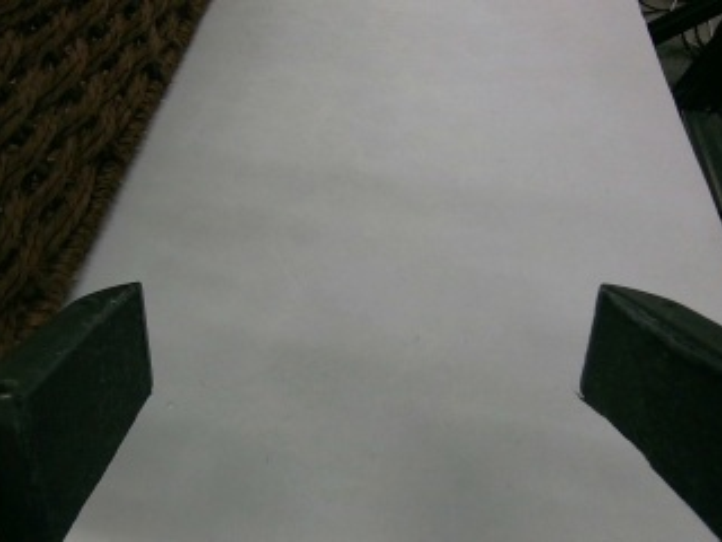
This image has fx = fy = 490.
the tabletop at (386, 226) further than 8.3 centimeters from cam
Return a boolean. True
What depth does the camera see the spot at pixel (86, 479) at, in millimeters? The camera is 68 millimeters from the spot at pixel (86, 479).
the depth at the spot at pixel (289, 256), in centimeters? Somewhere near 16 centimeters.
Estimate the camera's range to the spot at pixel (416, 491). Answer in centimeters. It's 13 centimeters away.
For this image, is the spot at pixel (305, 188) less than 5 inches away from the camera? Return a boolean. False
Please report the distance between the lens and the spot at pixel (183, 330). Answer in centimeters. The camera is 14 centimeters from the spot at pixel (183, 330).
